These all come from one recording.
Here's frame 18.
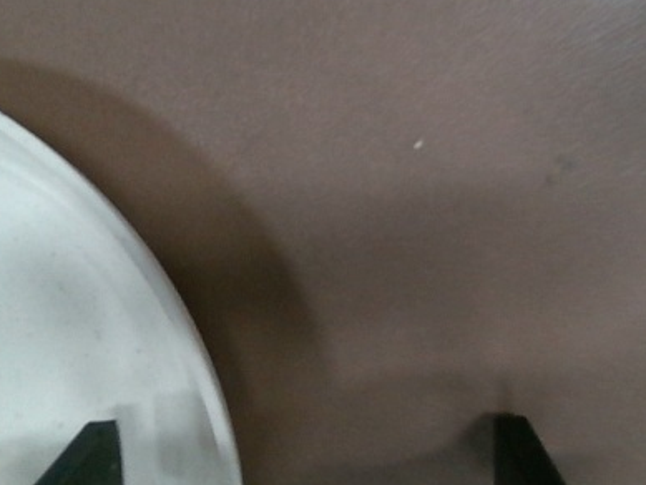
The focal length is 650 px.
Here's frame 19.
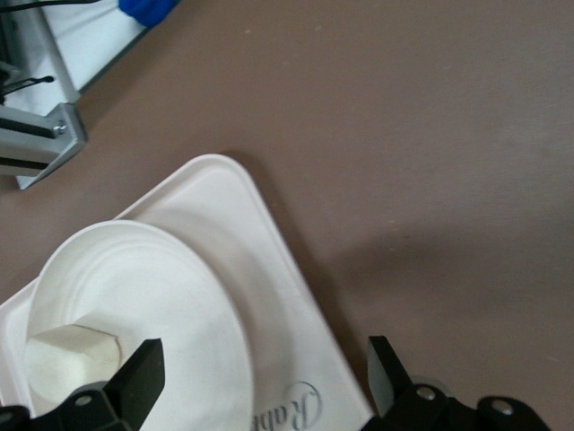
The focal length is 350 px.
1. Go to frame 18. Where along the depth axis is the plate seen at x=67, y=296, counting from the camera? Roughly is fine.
159 mm
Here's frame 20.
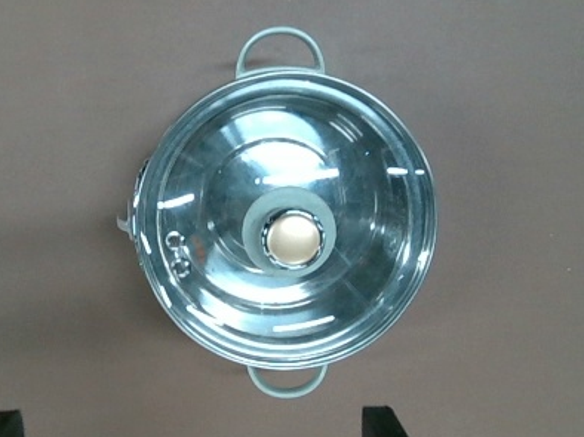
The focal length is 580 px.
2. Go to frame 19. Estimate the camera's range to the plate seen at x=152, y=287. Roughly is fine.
254 mm
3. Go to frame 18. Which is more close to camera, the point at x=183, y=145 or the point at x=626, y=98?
the point at x=626, y=98
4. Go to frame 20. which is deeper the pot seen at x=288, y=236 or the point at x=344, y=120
the point at x=344, y=120
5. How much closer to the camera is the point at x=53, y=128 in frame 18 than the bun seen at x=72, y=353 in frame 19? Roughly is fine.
71 mm
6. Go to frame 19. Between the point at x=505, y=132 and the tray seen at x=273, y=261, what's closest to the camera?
the point at x=505, y=132
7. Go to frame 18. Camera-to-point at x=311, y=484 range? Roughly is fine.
162 mm
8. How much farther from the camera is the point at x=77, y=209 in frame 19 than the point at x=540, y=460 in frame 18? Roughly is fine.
159 mm
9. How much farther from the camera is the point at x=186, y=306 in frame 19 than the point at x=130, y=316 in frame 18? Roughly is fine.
90 mm
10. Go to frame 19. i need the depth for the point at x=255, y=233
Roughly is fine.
226 mm
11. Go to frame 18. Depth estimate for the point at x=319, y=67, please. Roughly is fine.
142 mm
